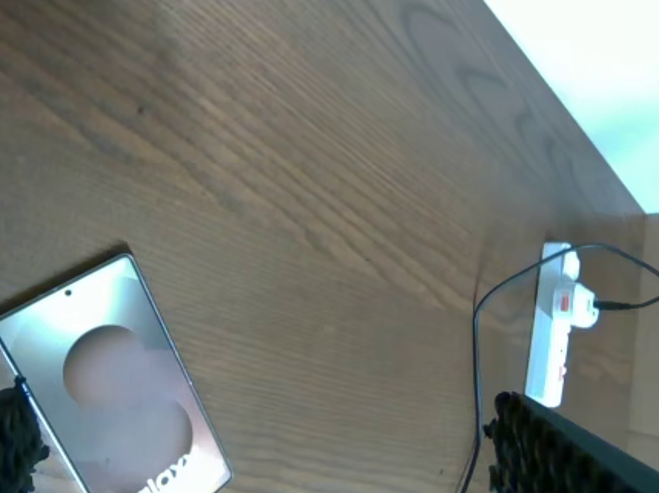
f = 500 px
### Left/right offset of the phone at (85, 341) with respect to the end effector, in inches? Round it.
4 in left, roughly.

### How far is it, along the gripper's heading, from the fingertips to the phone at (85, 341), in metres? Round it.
About 0.14 m along the axis.

